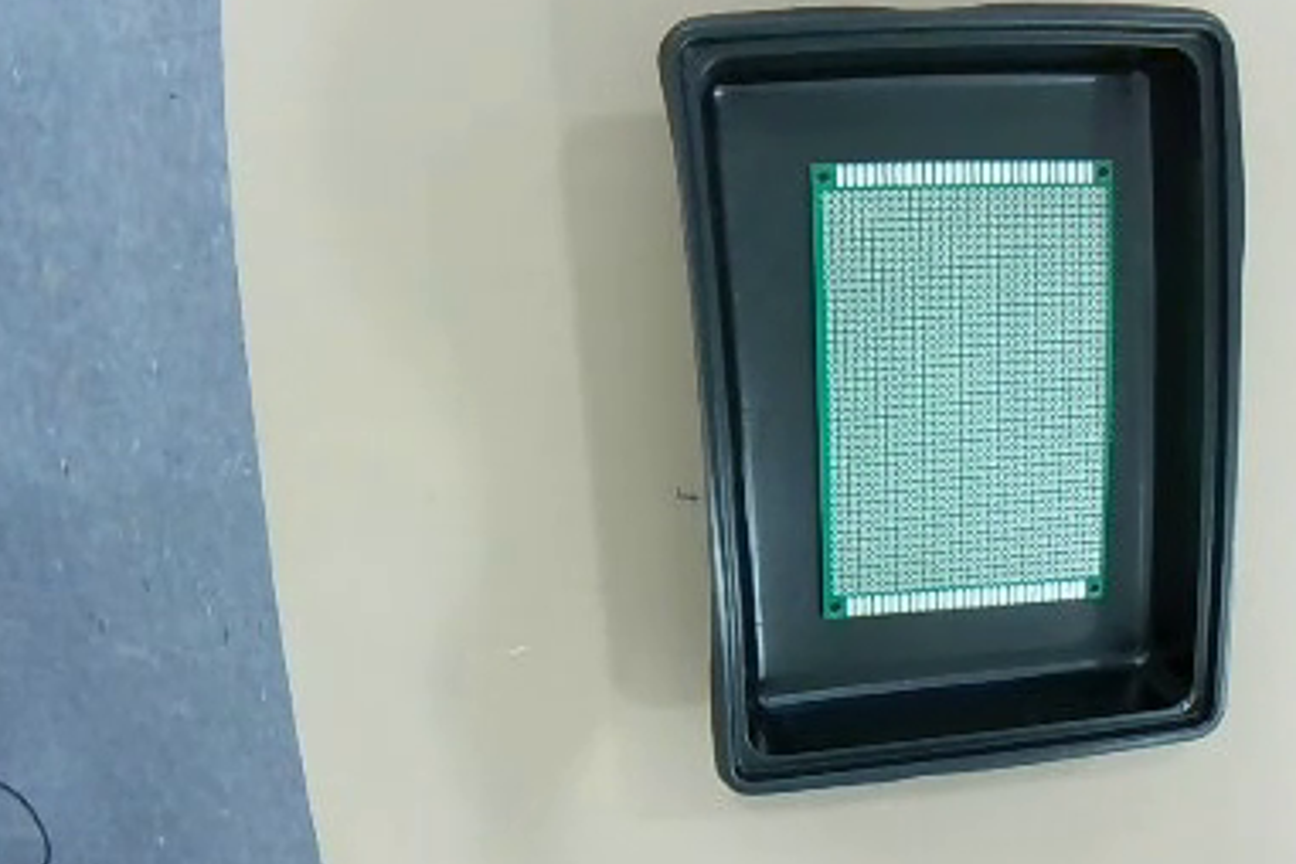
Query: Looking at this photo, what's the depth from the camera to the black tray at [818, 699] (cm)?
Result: I'd estimate 33.3 cm.
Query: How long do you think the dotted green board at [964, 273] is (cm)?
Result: Around 11.9 cm, longest side.
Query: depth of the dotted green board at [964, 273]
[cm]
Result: It's about 30.3 cm away.
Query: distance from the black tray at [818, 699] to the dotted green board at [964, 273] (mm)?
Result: approx 121 mm
